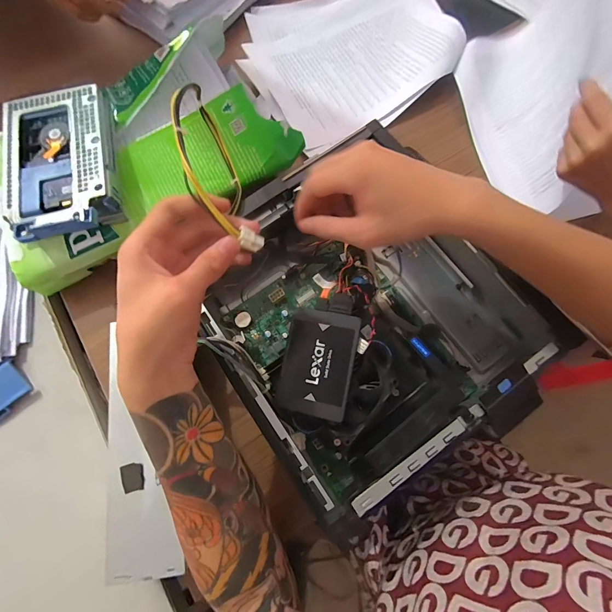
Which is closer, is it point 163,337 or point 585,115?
point 163,337

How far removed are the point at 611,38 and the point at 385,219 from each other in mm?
847

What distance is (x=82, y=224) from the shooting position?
1.077 ft

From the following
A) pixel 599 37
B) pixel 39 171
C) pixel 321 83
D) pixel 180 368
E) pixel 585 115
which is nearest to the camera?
pixel 180 368

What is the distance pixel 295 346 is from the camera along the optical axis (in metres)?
0.323

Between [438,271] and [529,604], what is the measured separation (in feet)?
1.025

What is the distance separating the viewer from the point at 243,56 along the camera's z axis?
0.506 meters

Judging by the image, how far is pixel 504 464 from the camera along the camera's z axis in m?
0.472

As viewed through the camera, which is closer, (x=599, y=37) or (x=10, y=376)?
(x=10, y=376)

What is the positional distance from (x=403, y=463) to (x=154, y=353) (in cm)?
22.4

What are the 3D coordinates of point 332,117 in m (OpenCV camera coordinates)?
(0.039, -0.283, 0.487)

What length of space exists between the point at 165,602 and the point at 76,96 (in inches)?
22.40

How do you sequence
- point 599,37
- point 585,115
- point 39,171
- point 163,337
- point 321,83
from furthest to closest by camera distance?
point 599,37 → point 321,83 → point 39,171 → point 585,115 → point 163,337

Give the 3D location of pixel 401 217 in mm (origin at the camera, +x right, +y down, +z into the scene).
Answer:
(71, -66, 240)

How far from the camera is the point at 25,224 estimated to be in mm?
330

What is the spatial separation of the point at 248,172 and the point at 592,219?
41.1cm

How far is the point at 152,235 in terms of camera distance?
0.227 metres

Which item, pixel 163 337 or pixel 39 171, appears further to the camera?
pixel 39 171

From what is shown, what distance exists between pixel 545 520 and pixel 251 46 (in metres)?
0.692

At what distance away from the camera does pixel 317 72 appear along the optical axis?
20.21 inches

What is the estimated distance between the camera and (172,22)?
0.515 meters

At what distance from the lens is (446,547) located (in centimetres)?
29.3

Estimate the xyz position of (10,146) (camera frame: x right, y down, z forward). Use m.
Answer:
(-0.338, -0.182, 0.371)
